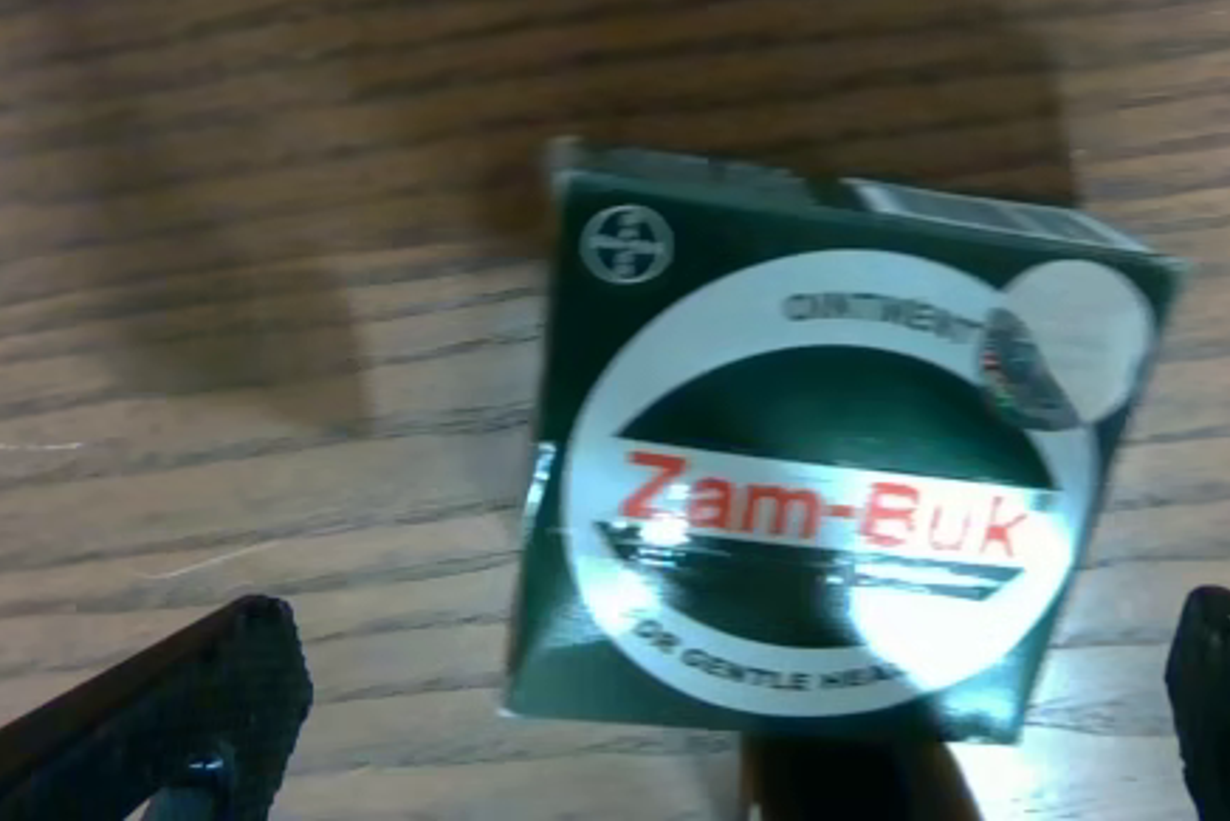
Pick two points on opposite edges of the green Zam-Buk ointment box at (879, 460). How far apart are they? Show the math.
Actual size ≈ 5.8 cm
Opposite edges: (533, 428), (1100, 482)
Size in pixels = √((1100 − 533)² + (482 − 428)²) = 570 px
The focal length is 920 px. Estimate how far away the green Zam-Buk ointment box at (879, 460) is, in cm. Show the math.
Depth = focal length × actual size ÷ size in pixels = 920 × 5.8 ÷ 570 = 9.4 cm
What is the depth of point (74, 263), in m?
0.108
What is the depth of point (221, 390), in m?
0.115
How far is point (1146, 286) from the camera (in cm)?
8.9
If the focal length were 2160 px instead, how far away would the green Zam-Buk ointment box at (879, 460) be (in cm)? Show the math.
Depth = focal length × actual size ÷ size in pixels = 2160 × 5.8 ÷ 570 = 22.0 cm
